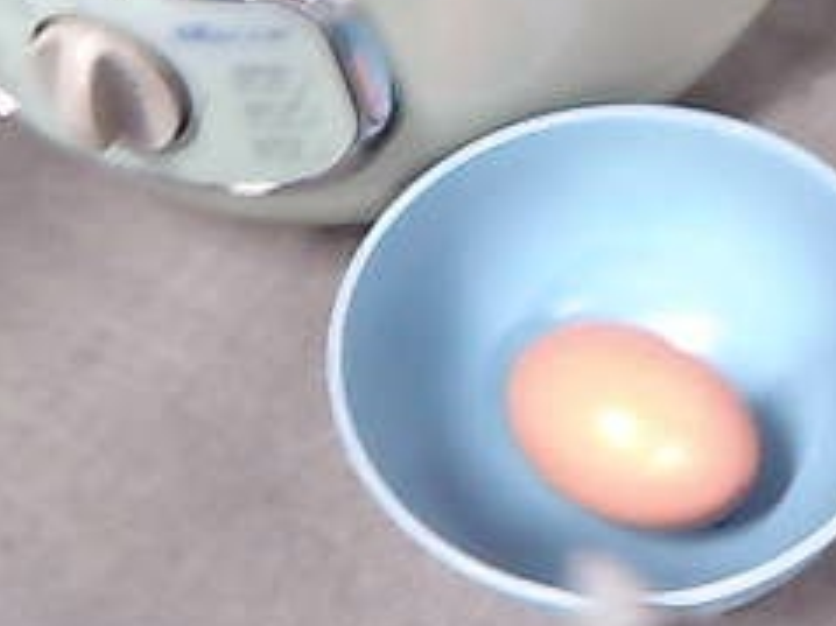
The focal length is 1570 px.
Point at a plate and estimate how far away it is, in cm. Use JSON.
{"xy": [418, 442], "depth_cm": 36.1}
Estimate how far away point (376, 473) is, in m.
0.33
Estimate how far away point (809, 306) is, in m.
0.35
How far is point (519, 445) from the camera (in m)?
0.36
